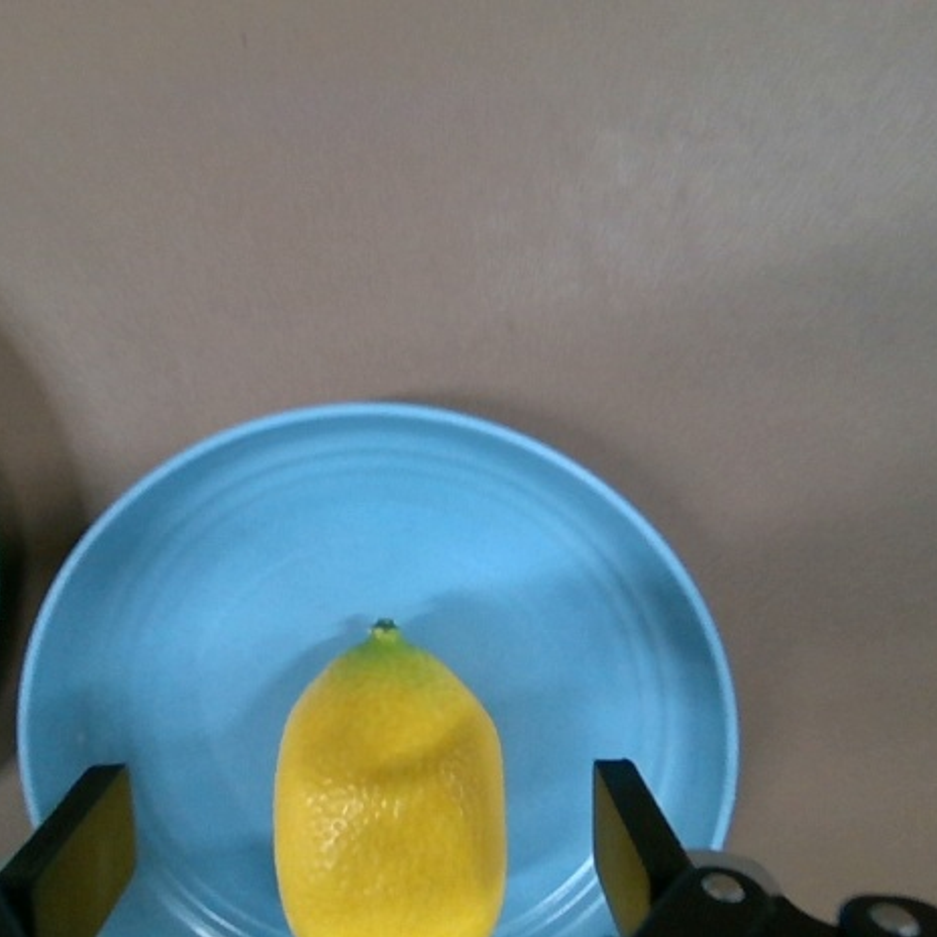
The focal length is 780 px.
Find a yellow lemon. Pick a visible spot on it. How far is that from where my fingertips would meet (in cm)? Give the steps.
Where the fingertips would meet: at (365, 772), depth ≈ 16.4 cm
Yellow lemon: at (388, 828), depth ≈ 17.7 cm
Ahead = object depth - fingertip depth = 17.7 - 16.4 = 1.3 cm
Right of the fingertips ≈ 0.4 cm
Down from the fingertips ≈ 1.8 cm
Distance = √(ahead² + right² + down²) = √(1.3² + 0.4² + 1.8²) = 2.3 cm
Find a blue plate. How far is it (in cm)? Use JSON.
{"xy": [473, 526], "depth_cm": 21.7}
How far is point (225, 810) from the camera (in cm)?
23.4
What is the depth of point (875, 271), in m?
0.214
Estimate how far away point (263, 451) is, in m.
0.207
